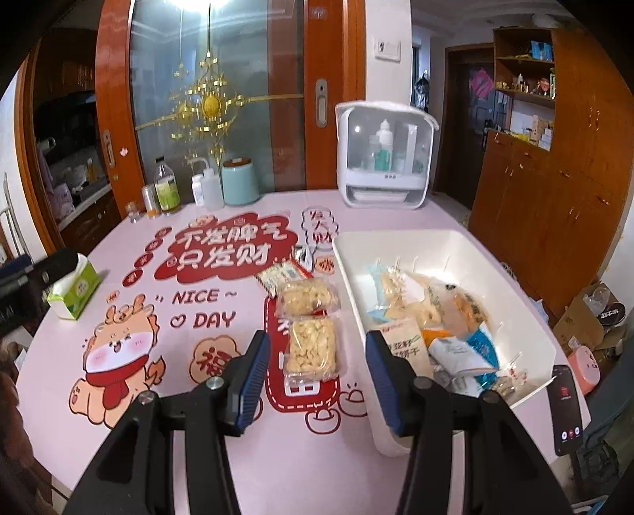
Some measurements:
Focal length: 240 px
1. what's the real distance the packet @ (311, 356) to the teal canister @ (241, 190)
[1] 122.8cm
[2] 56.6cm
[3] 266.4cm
2
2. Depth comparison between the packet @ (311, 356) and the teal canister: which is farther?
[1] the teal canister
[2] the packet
1
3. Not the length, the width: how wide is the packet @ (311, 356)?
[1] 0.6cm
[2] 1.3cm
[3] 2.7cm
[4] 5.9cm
4
